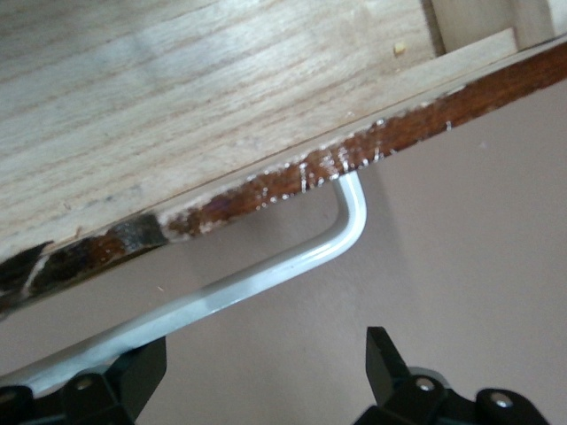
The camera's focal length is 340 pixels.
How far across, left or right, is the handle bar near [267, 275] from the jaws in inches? Right: 0.1 inches.
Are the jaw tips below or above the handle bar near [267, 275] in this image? Below.
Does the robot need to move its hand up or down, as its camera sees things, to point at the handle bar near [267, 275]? Up.
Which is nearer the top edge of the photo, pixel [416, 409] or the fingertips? The fingertips.
